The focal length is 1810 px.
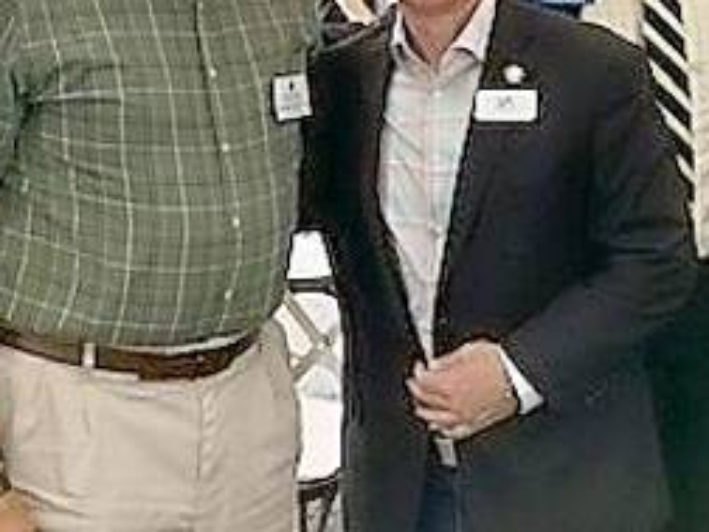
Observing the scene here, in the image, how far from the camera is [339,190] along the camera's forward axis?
208 centimetres

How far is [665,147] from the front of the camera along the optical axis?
2017 mm

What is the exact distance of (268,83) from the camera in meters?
1.98

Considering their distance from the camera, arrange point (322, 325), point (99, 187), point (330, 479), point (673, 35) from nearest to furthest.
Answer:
1. point (99, 187)
2. point (673, 35)
3. point (330, 479)
4. point (322, 325)

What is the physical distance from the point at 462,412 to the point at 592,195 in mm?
282

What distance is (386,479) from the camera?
2.09m

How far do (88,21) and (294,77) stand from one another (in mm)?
246

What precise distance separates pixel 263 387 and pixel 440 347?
21cm

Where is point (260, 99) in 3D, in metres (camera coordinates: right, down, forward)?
(-0.10, -0.18, 1.97)

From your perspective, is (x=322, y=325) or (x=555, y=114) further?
(x=322, y=325)

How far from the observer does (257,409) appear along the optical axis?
6.76 feet

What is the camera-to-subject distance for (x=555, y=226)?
2.00m

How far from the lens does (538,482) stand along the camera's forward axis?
80.4 inches

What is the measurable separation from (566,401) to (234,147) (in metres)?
0.47

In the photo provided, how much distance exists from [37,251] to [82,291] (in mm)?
61

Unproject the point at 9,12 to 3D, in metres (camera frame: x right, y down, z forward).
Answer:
(-0.34, -0.25, 1.86)

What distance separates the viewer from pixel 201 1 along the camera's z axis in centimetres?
194

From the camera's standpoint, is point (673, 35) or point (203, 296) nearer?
point (203, 296)

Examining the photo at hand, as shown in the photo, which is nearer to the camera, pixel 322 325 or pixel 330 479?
pixel 330 479

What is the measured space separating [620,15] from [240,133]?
24.9 inches

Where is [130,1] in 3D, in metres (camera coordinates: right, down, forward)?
(-0.23, -0.27, 1.90)

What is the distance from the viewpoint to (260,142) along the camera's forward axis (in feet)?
6.45

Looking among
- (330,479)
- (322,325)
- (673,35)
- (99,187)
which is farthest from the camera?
(322,325)
